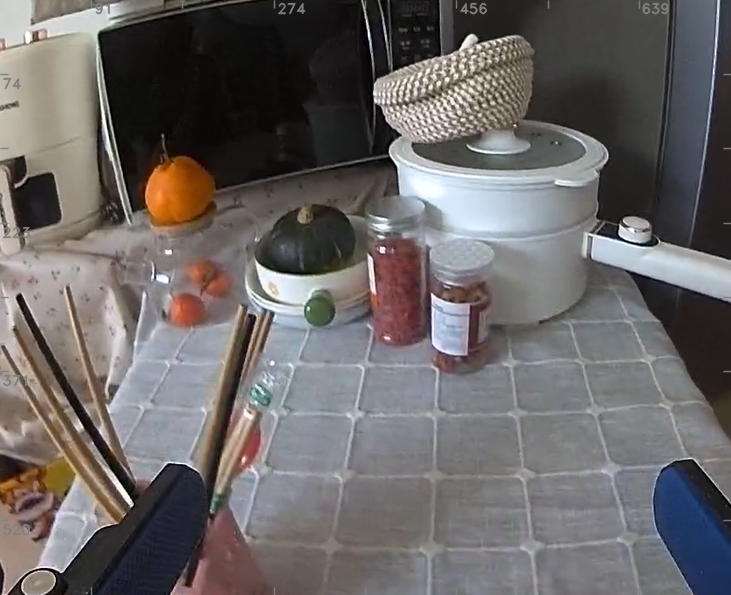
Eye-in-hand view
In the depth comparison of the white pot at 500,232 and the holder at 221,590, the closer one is the holder.
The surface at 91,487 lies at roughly 27 cm from the camera.
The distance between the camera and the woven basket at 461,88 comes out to 48 cm.
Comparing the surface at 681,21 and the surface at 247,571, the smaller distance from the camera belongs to the surface at 247,571.
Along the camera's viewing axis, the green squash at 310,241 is 57 cm out.
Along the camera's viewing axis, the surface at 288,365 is 54 cm out.
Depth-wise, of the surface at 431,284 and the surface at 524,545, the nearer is the surface at 524,545.
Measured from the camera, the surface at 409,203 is 51 cm away.
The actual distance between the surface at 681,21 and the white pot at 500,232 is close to 34 cm.
